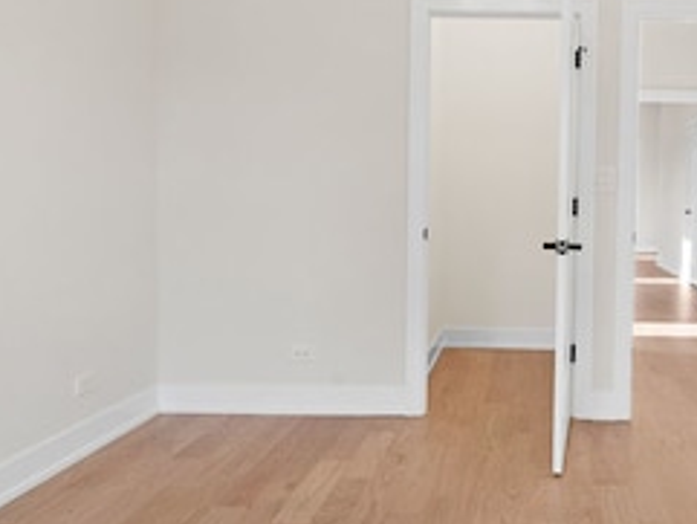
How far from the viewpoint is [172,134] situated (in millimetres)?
3892

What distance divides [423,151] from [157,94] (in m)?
1.40

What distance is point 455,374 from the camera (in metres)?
4.55

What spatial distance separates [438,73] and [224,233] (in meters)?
1.90

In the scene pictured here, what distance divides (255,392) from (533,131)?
2802 millimetres

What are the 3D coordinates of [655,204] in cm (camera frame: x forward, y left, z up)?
(1097, -529, 98)

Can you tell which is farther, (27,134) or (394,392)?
(394,392)

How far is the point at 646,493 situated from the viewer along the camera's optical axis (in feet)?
8.67

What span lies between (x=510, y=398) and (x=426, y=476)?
1.16 m

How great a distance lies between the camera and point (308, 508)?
2.81 metres

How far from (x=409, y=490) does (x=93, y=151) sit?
2.04 metres

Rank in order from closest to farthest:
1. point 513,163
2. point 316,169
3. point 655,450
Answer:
point 655,450 < point 316,169 < point 513,163

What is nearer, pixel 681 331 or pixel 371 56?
pixel 371 56

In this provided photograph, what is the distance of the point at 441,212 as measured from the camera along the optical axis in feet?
16.4

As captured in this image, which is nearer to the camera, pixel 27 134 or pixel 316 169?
pixel 27 134

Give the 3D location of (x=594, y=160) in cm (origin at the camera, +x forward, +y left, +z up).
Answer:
(334, -127, 52)

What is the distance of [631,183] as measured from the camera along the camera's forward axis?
323 centimetres

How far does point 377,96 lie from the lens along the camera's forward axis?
11.8 feet

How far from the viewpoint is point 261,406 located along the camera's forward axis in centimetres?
393

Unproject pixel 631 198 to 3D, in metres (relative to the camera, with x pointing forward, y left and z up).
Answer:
(3.25, -1.44, 0.32)

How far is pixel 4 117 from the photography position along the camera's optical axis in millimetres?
2973

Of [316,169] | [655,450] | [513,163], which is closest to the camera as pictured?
[655,450]

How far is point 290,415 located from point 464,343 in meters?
1.89
